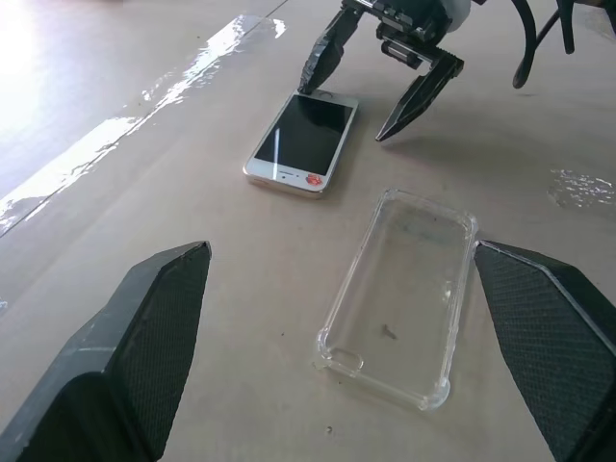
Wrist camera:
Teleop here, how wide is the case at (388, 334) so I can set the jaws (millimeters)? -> approx. 59 mm
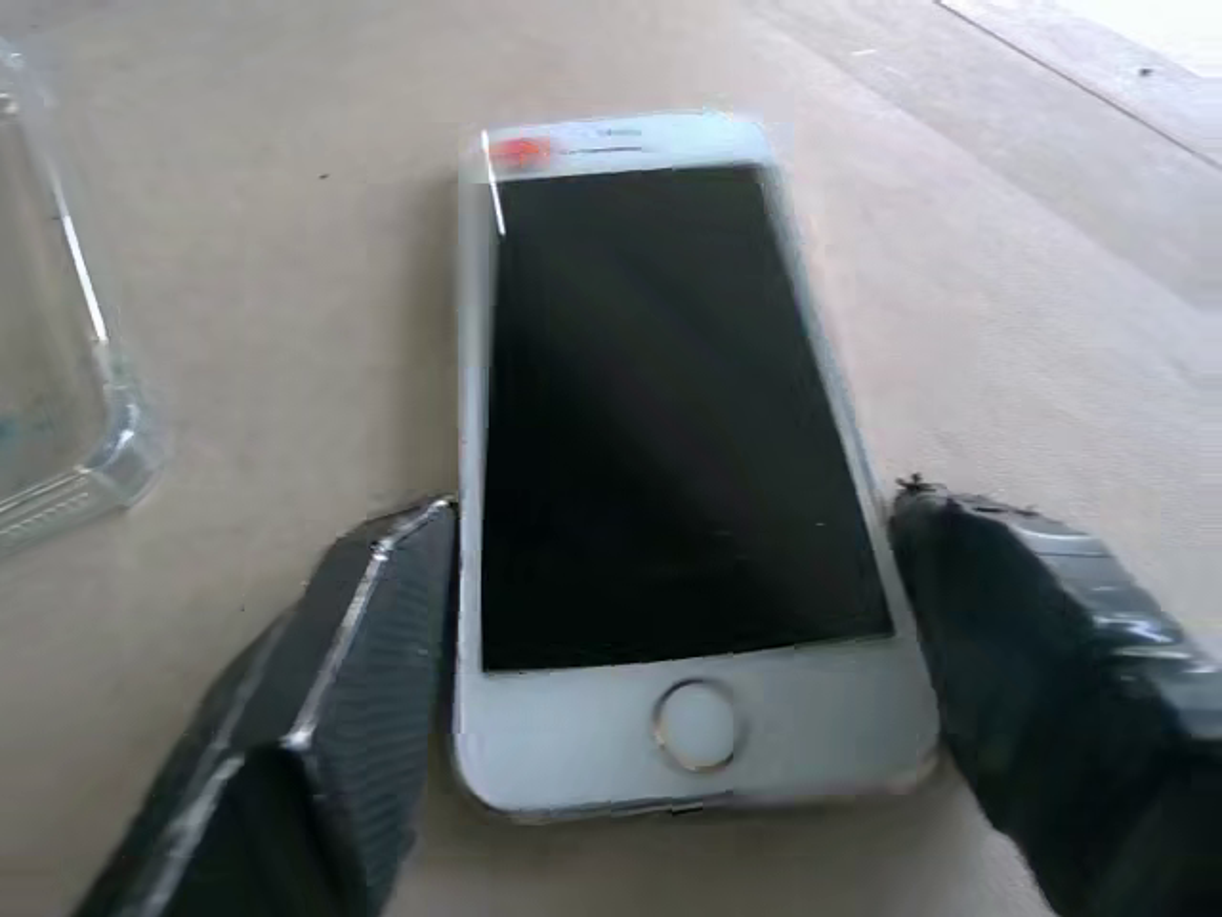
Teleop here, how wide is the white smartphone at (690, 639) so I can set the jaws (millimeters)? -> approx. 54 mm
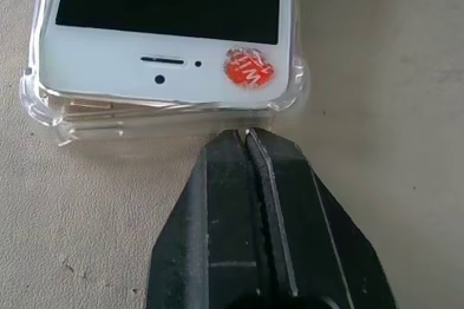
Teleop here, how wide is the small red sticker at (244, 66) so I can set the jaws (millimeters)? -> approx. 10 mm
